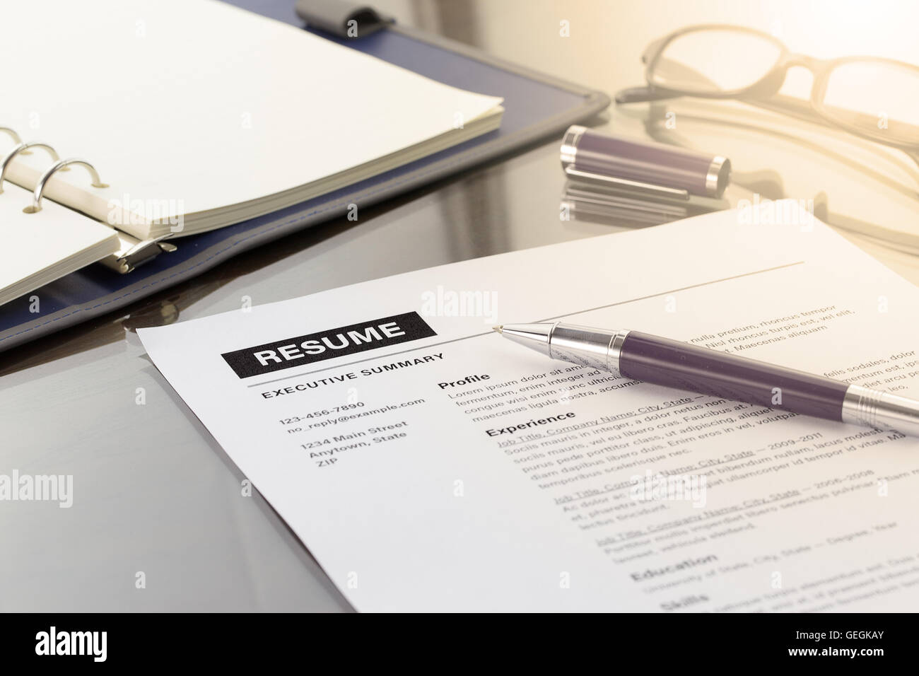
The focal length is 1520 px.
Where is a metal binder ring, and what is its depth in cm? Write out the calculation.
Position in the image: (58, 168)
Opposite edges: (22, 210), (92, 165)
Size in the image = sqrt((92 - 22)**2 + (210 - 165)**2) = 83 px
Physical size ~ 2.5 cm
Distance = focal length * physical size / size in the image = 1520 * 2.5 / 83 = 45.8 cm
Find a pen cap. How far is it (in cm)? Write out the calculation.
Position in the image: (644, 162)
Opposite edges: (561, 147), (729, 178)
Size in the image = sqrt((729 - 561)**2 + (178 - 147)**2) = 171 px
Physical size ~ 5.4 cm
Distance = focal length * physical size / size in the image = 1520 * 5.4 / 171 = 48.0 cm
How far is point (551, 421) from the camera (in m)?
0.381
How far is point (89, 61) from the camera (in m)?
0.562
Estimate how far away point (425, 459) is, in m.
0.370
